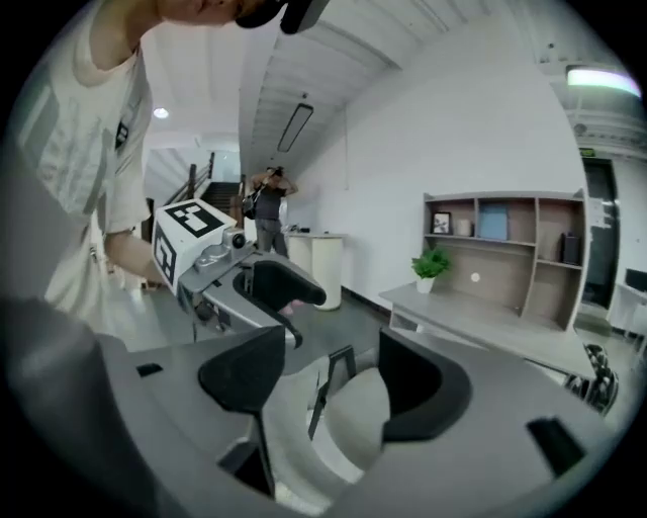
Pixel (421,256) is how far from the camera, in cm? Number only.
84.3
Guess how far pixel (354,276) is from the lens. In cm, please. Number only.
170.7
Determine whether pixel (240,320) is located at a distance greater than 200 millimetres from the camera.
nope
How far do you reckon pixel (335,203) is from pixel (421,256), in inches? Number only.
55.7
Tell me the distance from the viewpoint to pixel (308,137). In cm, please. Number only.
242.8
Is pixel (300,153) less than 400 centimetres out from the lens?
yep
